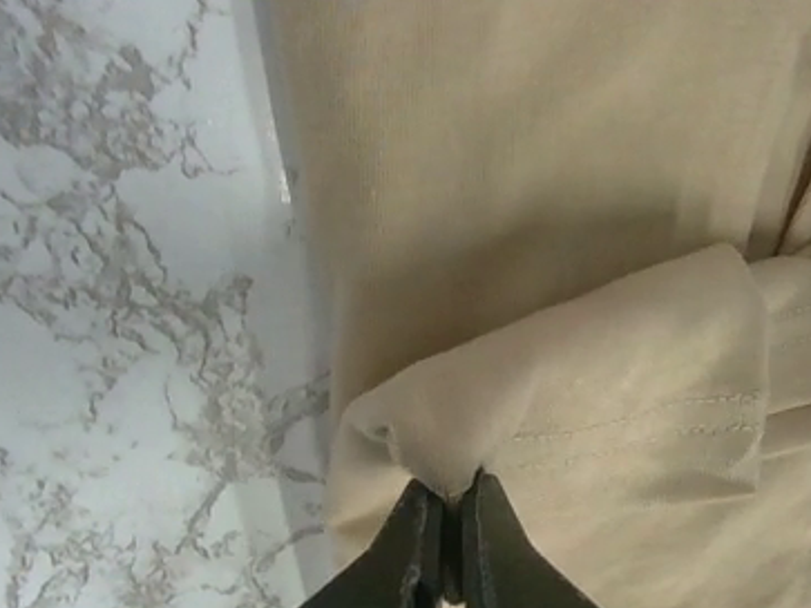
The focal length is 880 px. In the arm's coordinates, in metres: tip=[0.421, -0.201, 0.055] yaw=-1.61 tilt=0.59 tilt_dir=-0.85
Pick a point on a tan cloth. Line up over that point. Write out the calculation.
Tan cloth: at (713, 211)
Where the gripper would land: (379, 403)
Error right in the picture ≈ 0.079 m
Error up in the picture ≈ 0.030 m
Picture right, in the arm's axes = (cos(yaw), sin(yaw)) = (cos(-1.61), sin(-1.61)) = (-0.039, -0.999)
Picture up, in the arm's axes = (-sin(yaw), cos(yaw)) = (0.999, -0.039)
Move = error right · picture right + error up · picture up = 0.079 · (-0.039, -0.999) + 0.030 · (0.999, -0.039) = (0.027, -0.080) m
Target = tip + move = (0.421, -0.201) + (0.027, -0.080) = (0.448, -0.281) m
Distance to move = √(0.027² + (-0.080)²) = 0.084 m
Lined up before moving (within 0.02 m)? 0.084 ≥ 0.02, so no
